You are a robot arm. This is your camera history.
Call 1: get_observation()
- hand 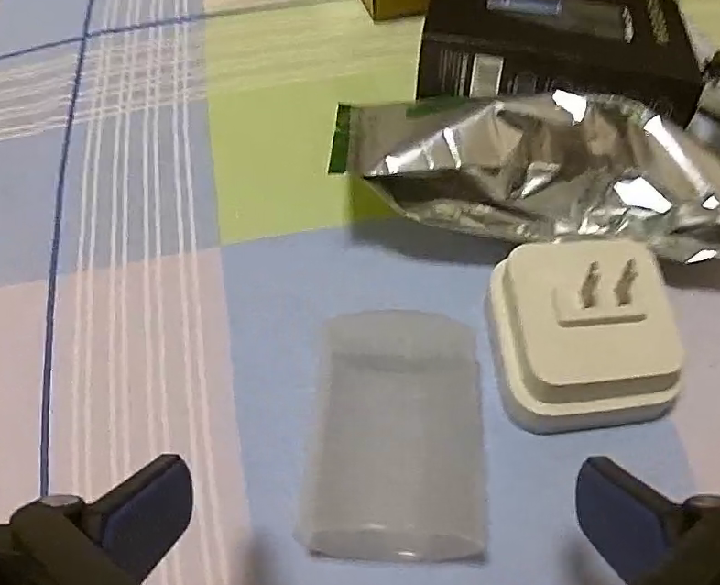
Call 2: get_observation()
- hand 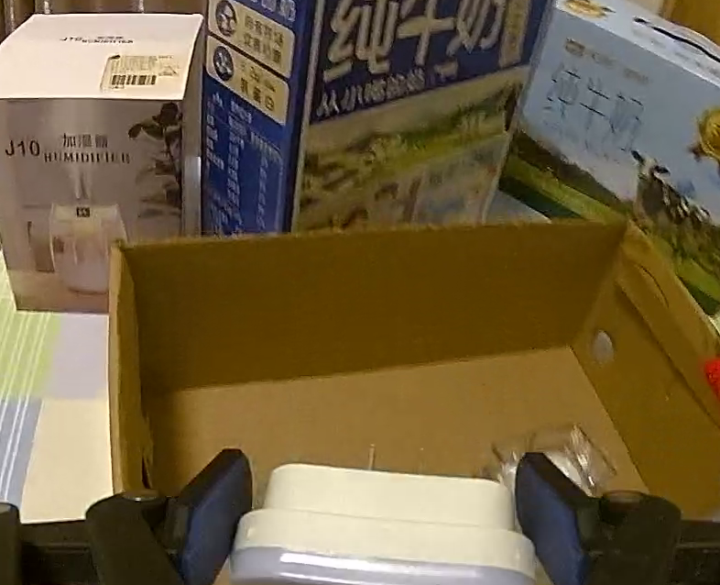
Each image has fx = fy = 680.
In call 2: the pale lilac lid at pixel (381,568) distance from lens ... 11 cm
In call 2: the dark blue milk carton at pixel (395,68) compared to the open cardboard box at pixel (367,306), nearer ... the dark blue milk carton
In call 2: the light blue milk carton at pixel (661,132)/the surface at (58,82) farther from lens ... the light blue milk carton at pixel (661,132)
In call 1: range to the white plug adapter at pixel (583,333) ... 21 cm
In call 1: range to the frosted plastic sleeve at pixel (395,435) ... 20 cm
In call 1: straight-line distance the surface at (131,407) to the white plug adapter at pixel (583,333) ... 16 cm
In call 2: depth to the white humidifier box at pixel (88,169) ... 39 cm
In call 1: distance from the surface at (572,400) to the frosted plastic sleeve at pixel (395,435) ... 6 cm
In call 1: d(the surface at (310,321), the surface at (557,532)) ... 11 cm
